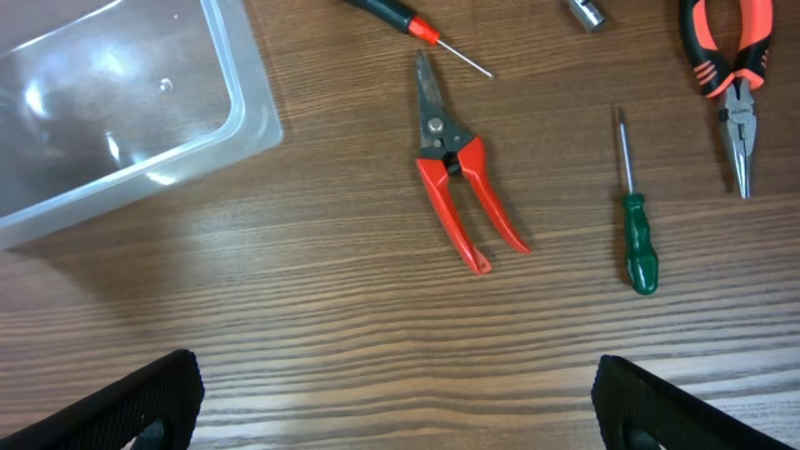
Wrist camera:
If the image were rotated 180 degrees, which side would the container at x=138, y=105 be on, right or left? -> Right.
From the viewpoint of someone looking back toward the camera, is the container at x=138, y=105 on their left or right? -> Right.
